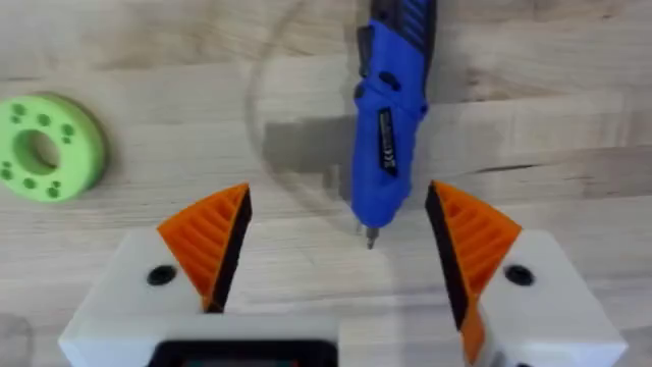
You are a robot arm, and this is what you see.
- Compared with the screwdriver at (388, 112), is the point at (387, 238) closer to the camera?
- no
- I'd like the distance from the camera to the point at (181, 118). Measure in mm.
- ~309 mm
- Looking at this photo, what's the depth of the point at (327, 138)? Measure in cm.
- ~31.2 cm
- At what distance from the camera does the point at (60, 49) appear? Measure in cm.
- ~29.4 cm
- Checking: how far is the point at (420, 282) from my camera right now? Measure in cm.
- ~35.6 cm
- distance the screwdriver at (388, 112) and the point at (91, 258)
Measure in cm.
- ~30.6 cm
